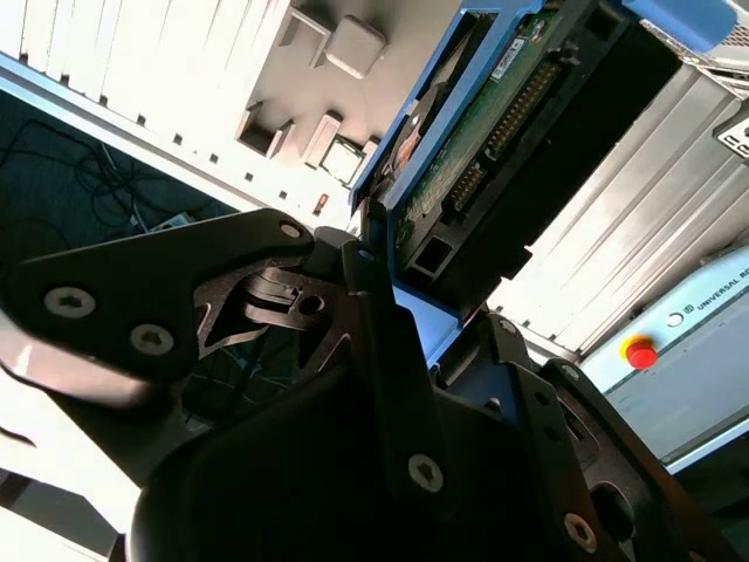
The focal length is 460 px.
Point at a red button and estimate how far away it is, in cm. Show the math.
Pixel: (640, 354)
Edges: (632, 343), (650, 366)
Apparent size = sqrt((650 - 632)**2 + (366 - 343)**2) = 29 px
Real size ~ 3.0 cm
Distance from the camera = focal length * real size / apparent size = 460 * 3.0 / 29 = 47.6 cm
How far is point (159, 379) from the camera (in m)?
0.065
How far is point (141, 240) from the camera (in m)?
0.084
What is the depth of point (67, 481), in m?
0.071
